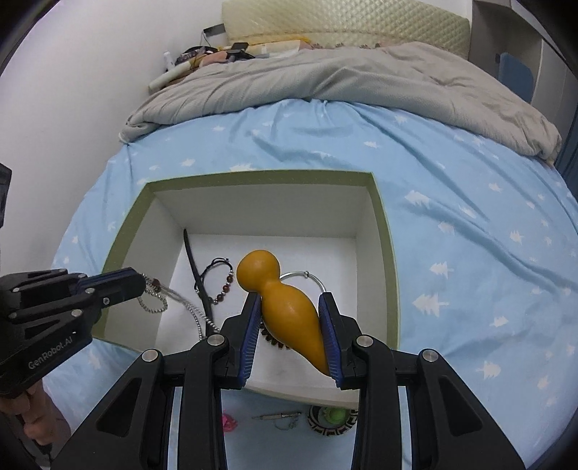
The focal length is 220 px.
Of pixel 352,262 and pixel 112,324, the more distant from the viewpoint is pixel 352,262.
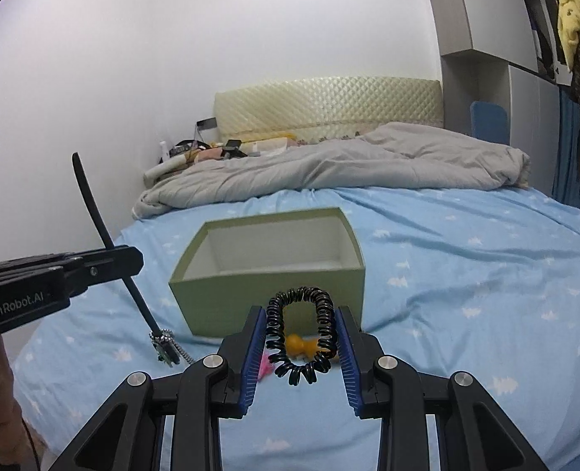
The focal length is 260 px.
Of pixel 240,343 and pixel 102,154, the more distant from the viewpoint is pixel 102,154.
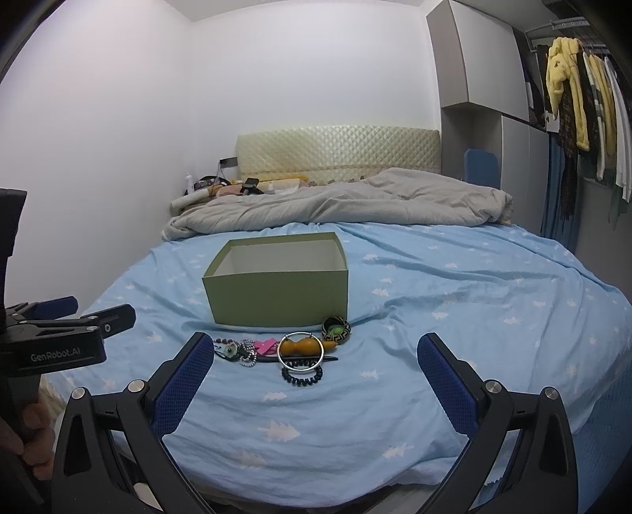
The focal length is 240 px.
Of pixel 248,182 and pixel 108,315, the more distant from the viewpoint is pixel 248,182.
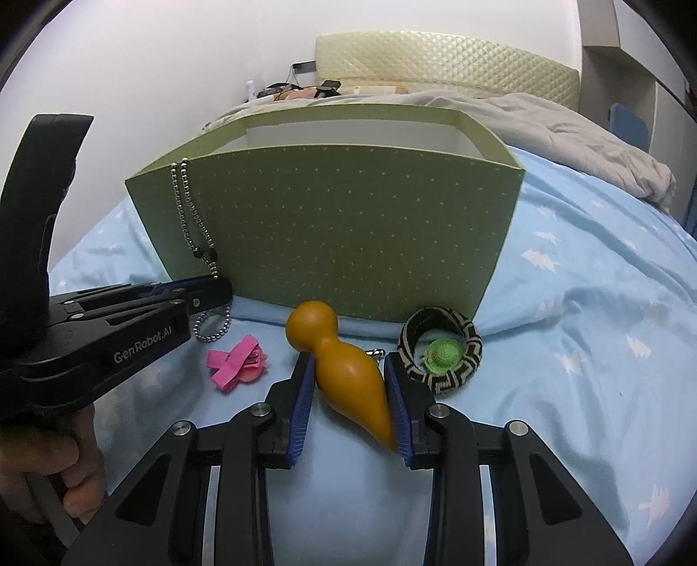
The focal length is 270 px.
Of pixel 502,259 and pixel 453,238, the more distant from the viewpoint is pixel 502,259.
